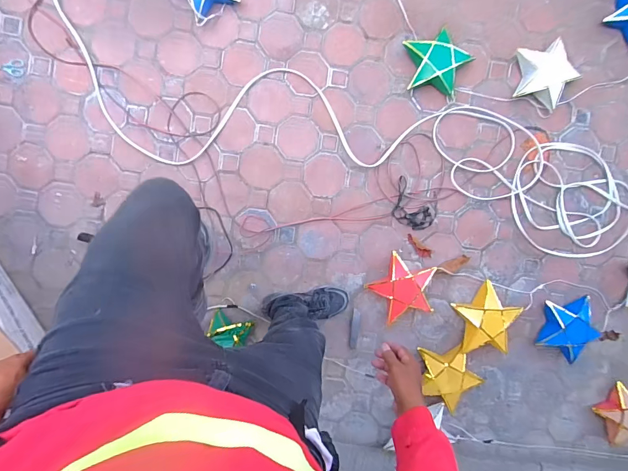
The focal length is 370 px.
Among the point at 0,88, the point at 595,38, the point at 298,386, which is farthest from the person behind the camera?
the point at 0,88

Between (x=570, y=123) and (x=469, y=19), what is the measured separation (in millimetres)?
525

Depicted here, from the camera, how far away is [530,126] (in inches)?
51.16

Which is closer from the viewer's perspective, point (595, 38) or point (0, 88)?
point (595, 38)

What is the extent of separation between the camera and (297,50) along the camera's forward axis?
1290 millimetres

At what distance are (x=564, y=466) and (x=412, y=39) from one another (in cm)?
172.3

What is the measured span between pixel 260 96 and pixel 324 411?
1.170 meters

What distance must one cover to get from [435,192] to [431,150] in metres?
0.151

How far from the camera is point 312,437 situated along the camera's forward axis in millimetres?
535

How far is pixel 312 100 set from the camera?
4.235ft

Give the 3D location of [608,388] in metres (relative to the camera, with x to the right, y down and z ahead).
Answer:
(1.139, 0.589, 1.397)

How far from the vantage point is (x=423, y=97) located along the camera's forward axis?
1282 mm

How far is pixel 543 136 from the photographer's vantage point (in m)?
1.292

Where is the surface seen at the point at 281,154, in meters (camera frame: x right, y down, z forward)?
(-0.118, -0.293, 1.319)

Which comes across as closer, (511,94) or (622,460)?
(511,94)

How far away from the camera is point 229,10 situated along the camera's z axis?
1.285m

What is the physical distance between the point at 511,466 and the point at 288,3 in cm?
190.6

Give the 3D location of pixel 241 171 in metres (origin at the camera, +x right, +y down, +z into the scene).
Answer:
(-0.262, -0.235, 1.335)

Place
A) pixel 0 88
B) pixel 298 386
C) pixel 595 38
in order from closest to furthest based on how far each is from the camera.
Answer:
pixel 298 386 → pixel 595 38 → pixel 0 88

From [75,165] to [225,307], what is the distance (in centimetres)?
74.7

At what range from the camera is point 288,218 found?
1.348 meters

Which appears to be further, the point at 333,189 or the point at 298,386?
the point at 333,189

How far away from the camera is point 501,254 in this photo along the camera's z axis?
134.1 centimetres
